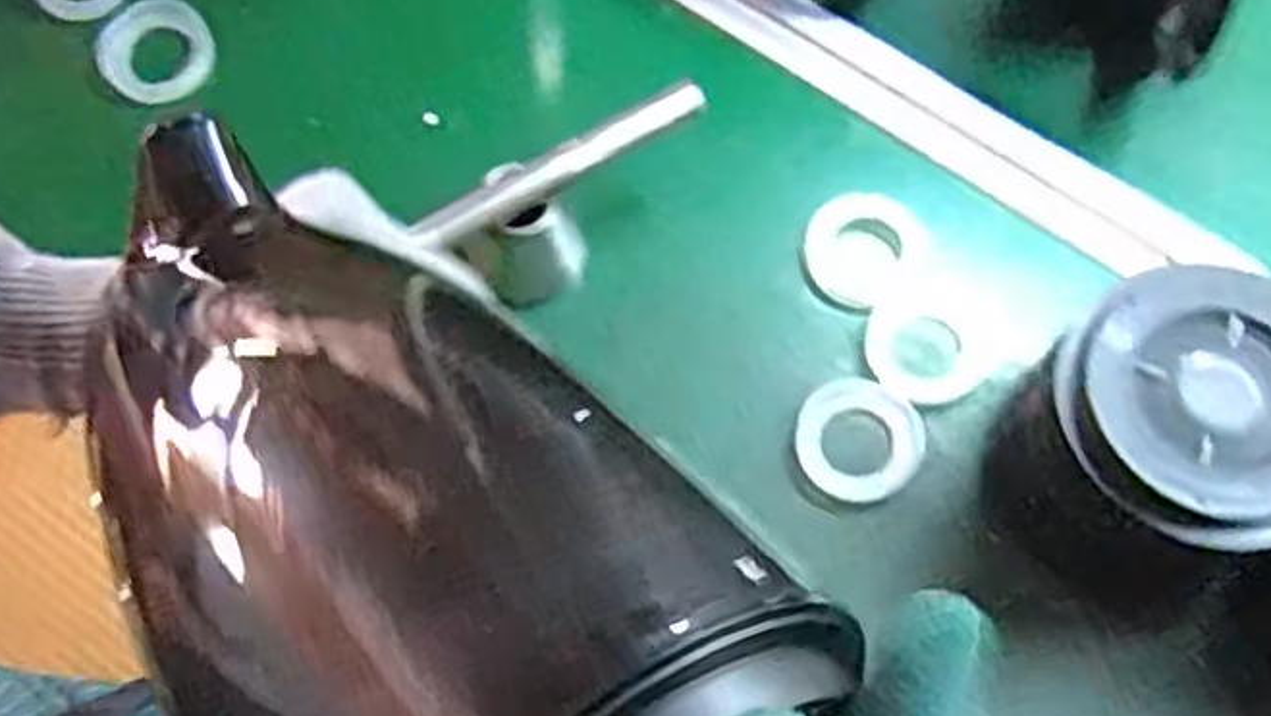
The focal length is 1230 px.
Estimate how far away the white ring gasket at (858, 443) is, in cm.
59.4
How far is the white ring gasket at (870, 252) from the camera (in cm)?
63.0
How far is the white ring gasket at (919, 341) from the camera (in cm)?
61.2
